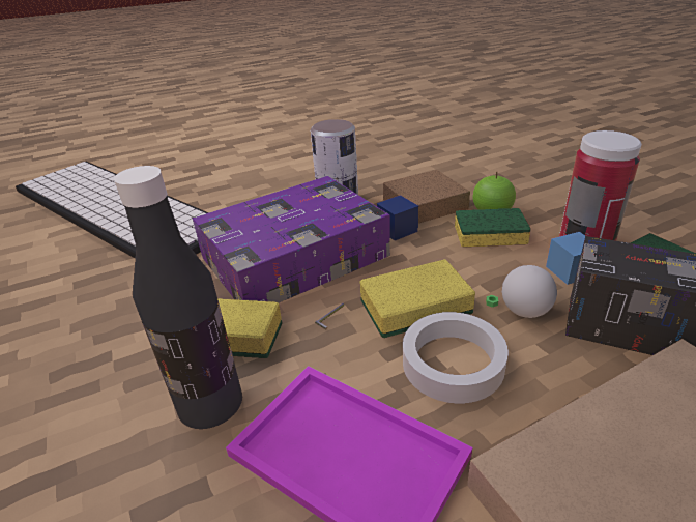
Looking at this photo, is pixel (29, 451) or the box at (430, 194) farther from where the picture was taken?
the box at (430, 194)
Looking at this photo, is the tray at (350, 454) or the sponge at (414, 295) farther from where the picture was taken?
the sponge
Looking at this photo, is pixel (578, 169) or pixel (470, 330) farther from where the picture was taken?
pixel (578, 169)
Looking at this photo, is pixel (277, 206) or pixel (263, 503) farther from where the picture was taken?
pixel (277, 206)
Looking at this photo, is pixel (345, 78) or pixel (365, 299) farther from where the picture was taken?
pixel (345, 78)
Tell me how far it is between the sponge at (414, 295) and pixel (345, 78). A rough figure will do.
about 1063 millimetres
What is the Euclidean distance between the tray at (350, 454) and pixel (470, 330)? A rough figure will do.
about 181 millimetres
